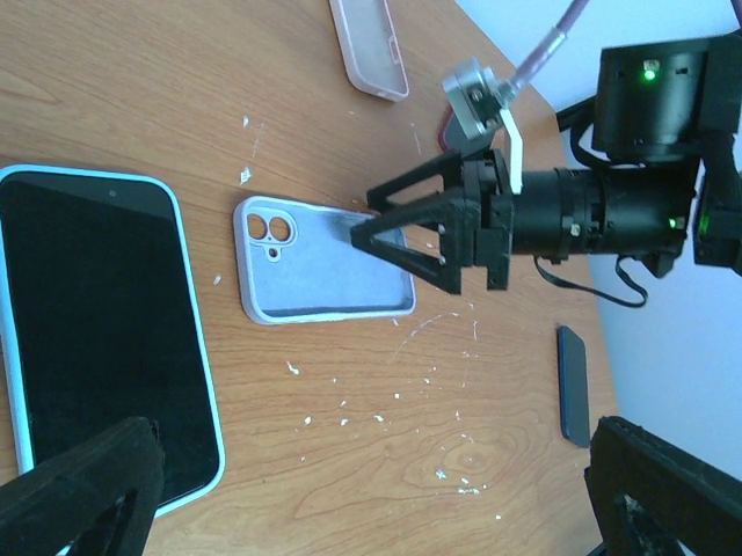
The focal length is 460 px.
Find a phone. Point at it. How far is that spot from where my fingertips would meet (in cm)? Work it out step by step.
Where the fingertips would meet: at (373, 445), depth ≈ 9.5 cm
Phone: at (573, 359), depth ≈ 59.7 cm
Ahead = object depth - fingertip depth = 59.7 - 9.5 = 50.2 cm
Right of the fingertips ≈ 27.1 cm
Down from the fingertips ≈ 7.1 cm
Straight-line distance = sqrt(ahead^2 + right^2 + down^2) = sqrt(50.2^2 + 27.1^2 + 7.1^2) = 57.5 cm
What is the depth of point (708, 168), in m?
0.24
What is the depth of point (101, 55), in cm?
22.7
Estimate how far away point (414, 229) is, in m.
0.40
